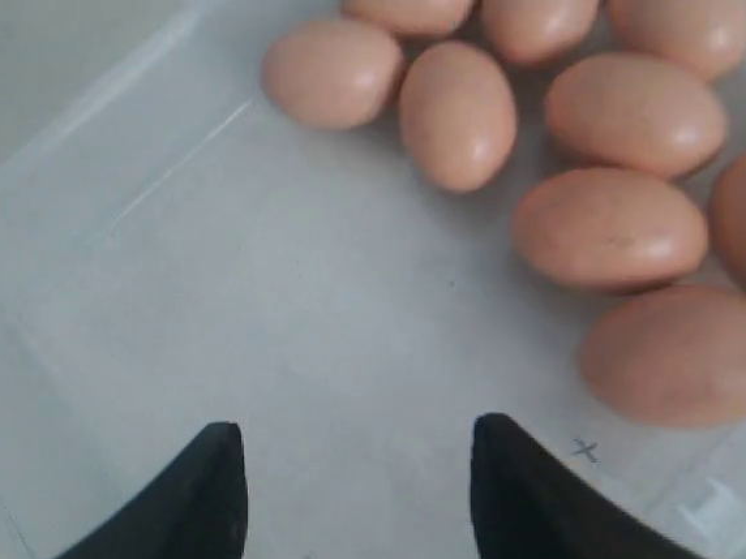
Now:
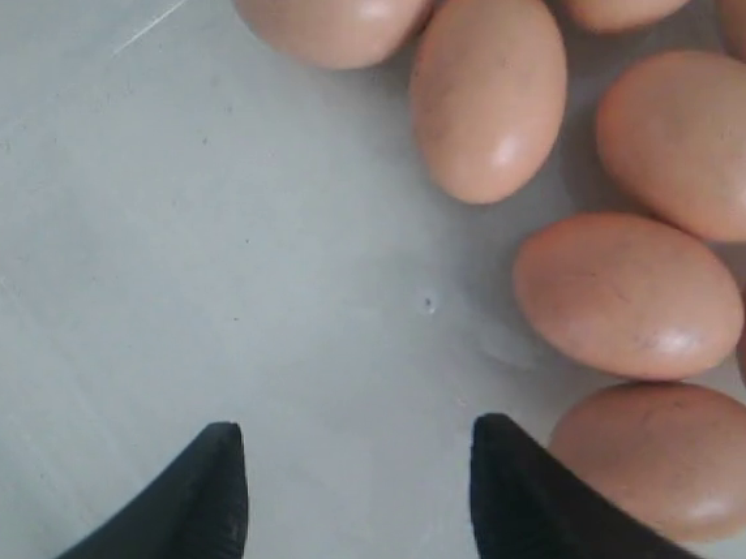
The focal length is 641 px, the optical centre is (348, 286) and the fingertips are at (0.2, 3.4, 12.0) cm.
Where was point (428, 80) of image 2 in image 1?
[407, 105]
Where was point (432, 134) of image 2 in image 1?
[418, 138]
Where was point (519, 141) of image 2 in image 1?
[485, 131]
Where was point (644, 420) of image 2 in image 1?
[648, 315]
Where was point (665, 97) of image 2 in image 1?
[586, 82]
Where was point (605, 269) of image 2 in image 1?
[578, 201]
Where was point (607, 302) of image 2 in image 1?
[586, 224]
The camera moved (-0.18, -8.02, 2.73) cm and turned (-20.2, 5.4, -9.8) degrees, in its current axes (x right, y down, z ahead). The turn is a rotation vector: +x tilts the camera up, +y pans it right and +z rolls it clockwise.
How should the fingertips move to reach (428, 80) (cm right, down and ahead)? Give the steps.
In image 1: (407, 105)
Lens distortion: small
With the camera's turn undone = (407, 105) rotated by (20.2, -5.4, 9.8) degrees = (408, -165)
Parallax in y = -165 − 80 = -245 px
Pixels from centre = -165 − 286 = -451 px
Depth = (focal length × move down − pixels from centre × move ahead) ÷ parallax = (641 × (-8.02) − (-451) × 2.73) ÷ (-245) = (-5140.82 − (-1231.23)) ÷ (-245) = -3909.59 ÷ (-245) = 16.0 cm
Right of the camera = (x − centre x) × depth ÷ focal length = (428 − 348) × 16.0 ÷ 641 = 2.0 cm
Down from the camera = (y − centre y) × depth ÷ focal length = (80 − 286) × 16.0 ÷ 641 = -5.1 cm
From the fingertips = (right, down, depth) − fingertips = (2.0, -5.1, 16.0) − (0.2, 3.4, 12.0) = (1.8, -8.5, 4.0) cm
If I closed now, would that point be between the fingertips? no
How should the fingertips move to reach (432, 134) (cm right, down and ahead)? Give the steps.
In image 1: (418, 138)
Lens distortion: small
With the camera's turn undone = (418, 138) rotated by (20.2, -5.4, 9.8) degrees = (412, -118)
Parallax in y = -118 − 134 = -252 px
Pixels from centre = -118 − 286 = -404 px
Depth = (focal length × move down − pixels from centre × move ahead) ÷ parallax = (641 × (-8.02) − (-404) × 2.73) ÷ (-252) = (-5140.82 − (-1102.92)) ÷ (-252) = -4037.9 ÷ (-252) = 16.0 cm
Right of the camera = (x − centre x) × depth ÷ focal length = (432 − 348) × 16.0 ÷ 641 = 2.1 cm
Down from the camera = (y − centre y) × depth ÷ focal length = (134 − 286) × 16.0 ÷ 641 = -3.8 cm
From the fingertips = (right, down, depth) − fingertips = (2.1, -3.8, 16.0) − (0.2, 3.4, 12.0) = (1.9, -7.2, 4.0) cm
If I closed now, would that point be between the fingertips? no
